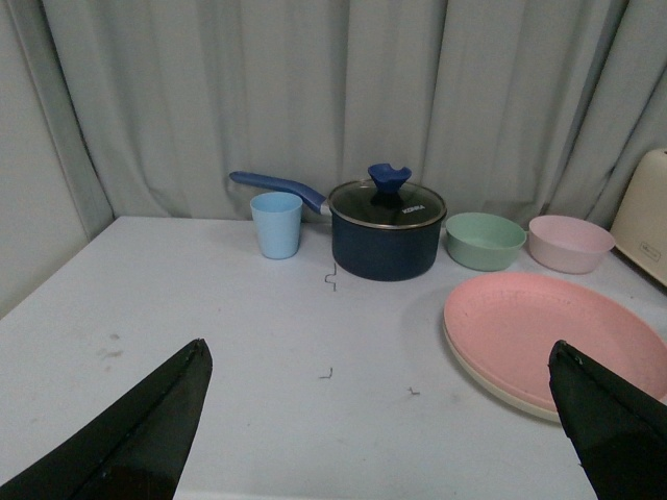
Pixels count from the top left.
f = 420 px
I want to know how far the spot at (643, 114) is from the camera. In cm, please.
It's 59.4 cm away.

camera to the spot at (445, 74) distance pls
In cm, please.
It's roughly 56.4 cm from the lens.

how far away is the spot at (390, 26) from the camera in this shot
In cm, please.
Depth: 53.6 cm.

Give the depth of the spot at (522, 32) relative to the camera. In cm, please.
It's 54.2 cm away.

